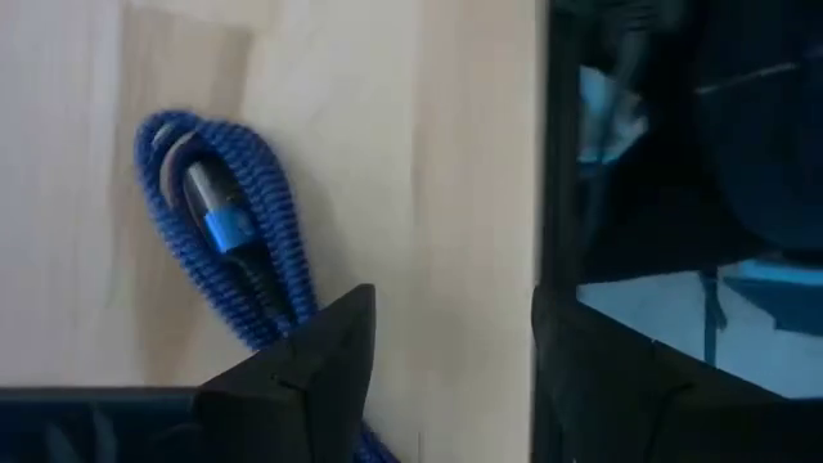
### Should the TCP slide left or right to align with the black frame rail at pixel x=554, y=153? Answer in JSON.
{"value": "right"}

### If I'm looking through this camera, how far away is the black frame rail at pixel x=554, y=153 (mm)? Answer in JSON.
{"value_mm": 158}

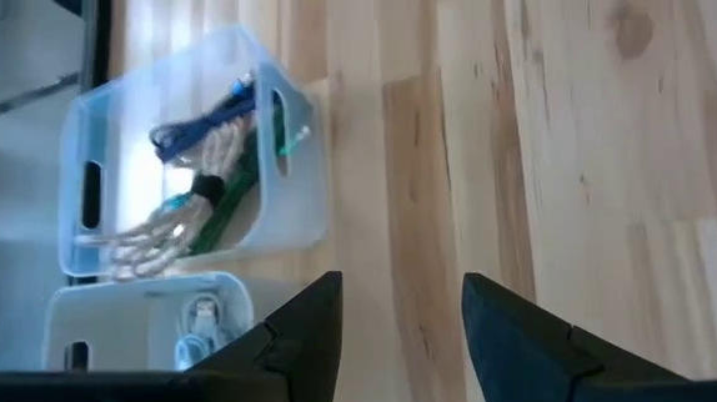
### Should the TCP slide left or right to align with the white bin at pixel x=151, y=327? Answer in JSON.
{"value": "left"}

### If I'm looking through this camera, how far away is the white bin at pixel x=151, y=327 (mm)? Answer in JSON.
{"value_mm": 354}

